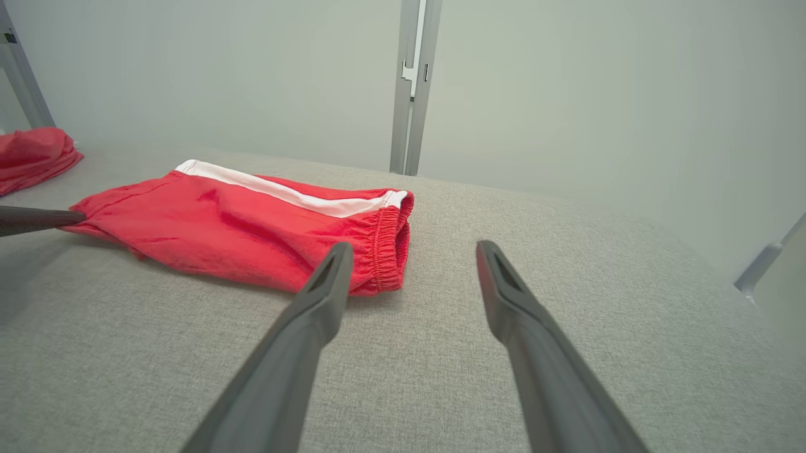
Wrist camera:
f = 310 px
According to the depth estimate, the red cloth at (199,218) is two hundred eighty-five millimetres from the camera.
